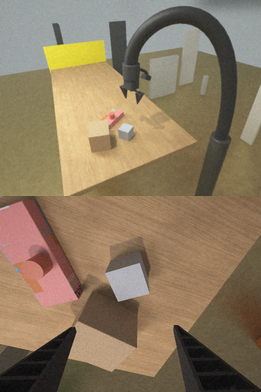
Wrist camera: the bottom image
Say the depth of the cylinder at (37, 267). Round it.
0.24 m

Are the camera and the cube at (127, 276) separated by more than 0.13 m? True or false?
true

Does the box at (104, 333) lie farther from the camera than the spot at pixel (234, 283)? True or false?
false

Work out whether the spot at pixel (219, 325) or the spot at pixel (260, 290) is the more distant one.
the spot at pixel (219, 325)

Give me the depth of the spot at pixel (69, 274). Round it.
0.30 m

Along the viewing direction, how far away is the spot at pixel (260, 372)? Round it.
1.94 m

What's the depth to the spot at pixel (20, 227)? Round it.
0.24 m

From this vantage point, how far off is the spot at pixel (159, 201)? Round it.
0.24 m

